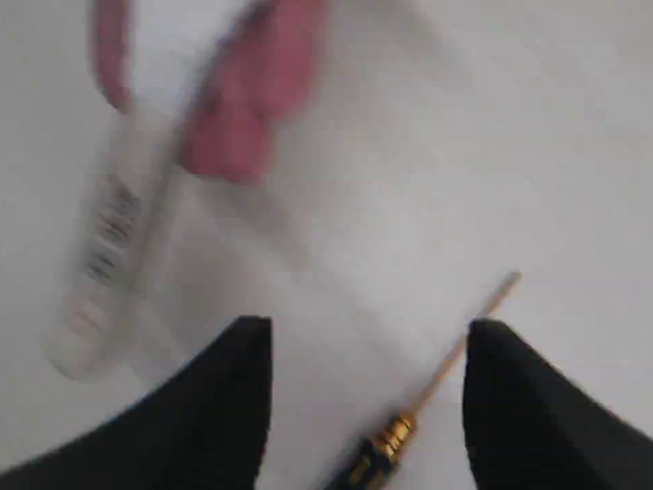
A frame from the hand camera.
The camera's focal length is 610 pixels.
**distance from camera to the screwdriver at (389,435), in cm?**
26.7 cm

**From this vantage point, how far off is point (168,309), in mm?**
290 mm

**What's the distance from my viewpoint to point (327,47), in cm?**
30.3 cm

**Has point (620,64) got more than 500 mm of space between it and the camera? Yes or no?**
no

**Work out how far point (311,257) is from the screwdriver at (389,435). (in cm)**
8.7 cm

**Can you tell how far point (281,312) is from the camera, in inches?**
11.3 in

